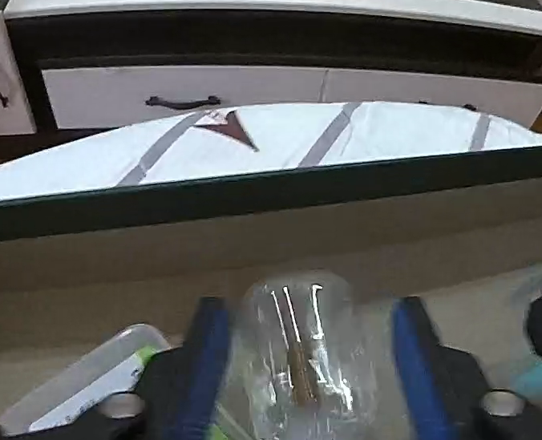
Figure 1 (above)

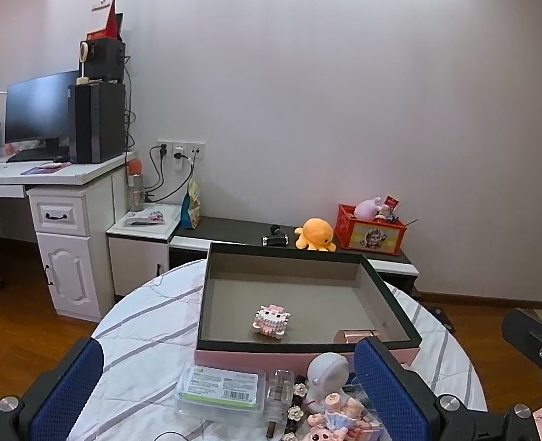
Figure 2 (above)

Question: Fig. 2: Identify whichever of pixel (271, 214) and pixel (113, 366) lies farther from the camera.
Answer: pixel (271, 214)

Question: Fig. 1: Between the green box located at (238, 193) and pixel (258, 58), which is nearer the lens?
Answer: the green box located at (238, 193)

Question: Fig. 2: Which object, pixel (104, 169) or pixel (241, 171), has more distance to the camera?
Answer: pixel (241, 171)

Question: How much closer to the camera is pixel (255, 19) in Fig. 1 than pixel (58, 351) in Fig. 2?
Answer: 0.137 m

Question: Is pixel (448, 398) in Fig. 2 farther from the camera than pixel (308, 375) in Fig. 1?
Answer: no

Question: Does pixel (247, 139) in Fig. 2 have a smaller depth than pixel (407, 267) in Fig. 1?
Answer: no

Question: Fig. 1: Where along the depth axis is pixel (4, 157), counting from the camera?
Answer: around 1.077 m

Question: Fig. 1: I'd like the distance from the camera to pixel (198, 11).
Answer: around 0.815 m

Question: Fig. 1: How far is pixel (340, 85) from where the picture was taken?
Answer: around 1.003 m

